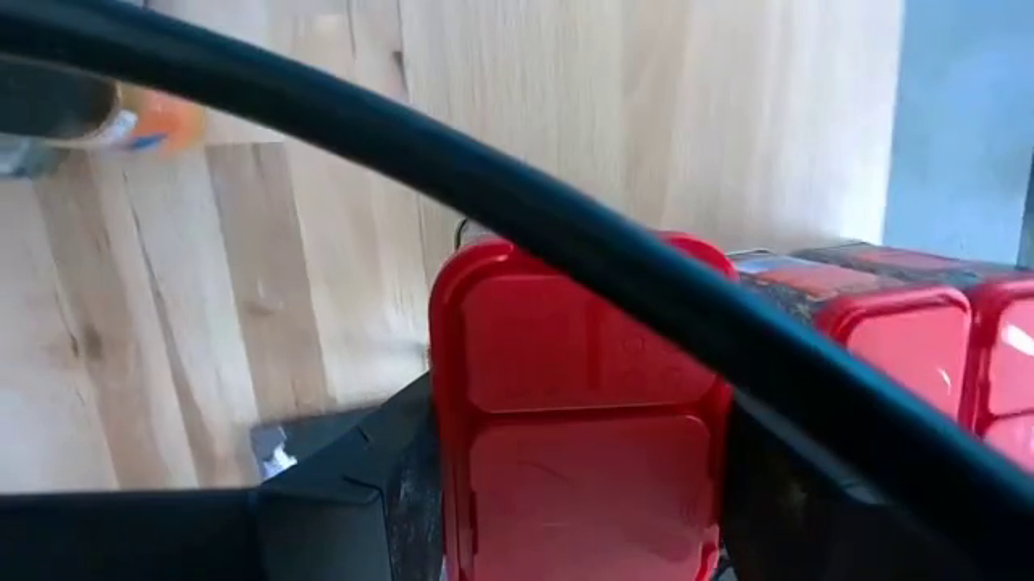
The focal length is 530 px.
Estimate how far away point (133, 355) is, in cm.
31.0
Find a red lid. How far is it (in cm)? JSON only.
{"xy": [579, 405], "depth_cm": 7.9}
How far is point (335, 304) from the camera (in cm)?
32.9
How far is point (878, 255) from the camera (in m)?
0.20
